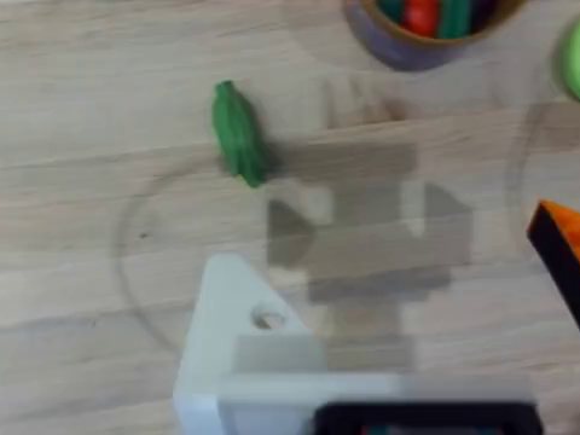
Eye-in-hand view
physical length of the dark green vegetable (cm) = 9.8
point-to-point distance the dark green vegetable at (237,131)–the bucket at (424,24) (cm) = 17.9
the bucket observed depth (cm) = 35.6
